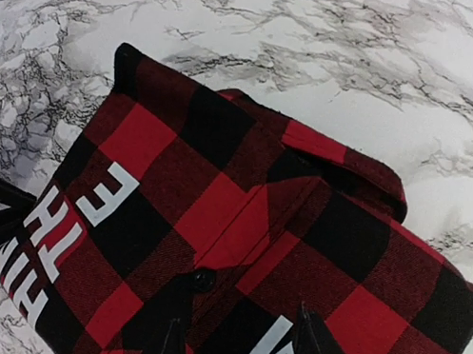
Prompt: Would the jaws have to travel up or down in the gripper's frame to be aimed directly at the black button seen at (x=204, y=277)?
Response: down

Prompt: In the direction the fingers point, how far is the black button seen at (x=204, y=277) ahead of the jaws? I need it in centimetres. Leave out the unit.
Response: 5.4

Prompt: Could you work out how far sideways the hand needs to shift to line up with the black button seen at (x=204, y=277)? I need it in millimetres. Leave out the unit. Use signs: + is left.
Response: 12

